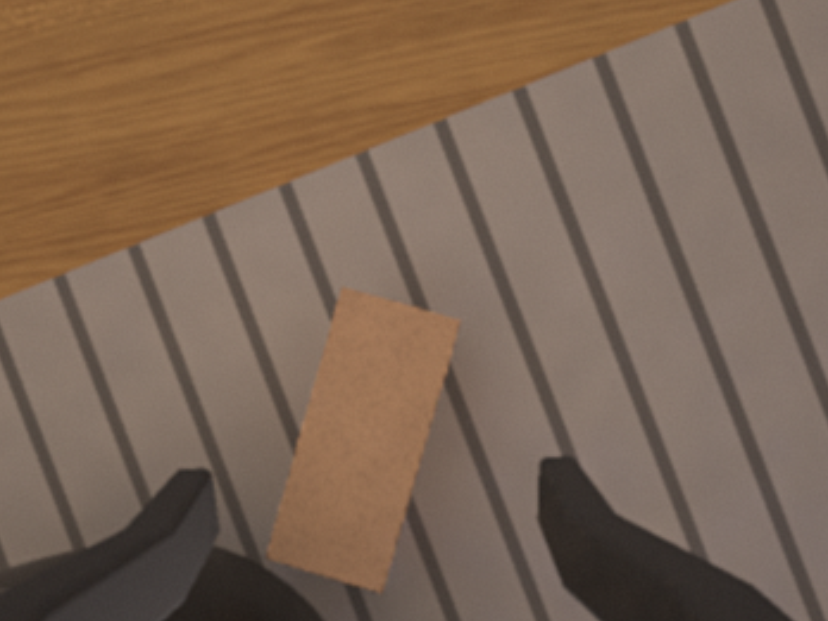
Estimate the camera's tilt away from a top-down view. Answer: 6°
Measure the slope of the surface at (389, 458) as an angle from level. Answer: 0°
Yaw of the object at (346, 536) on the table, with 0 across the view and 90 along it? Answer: 74°
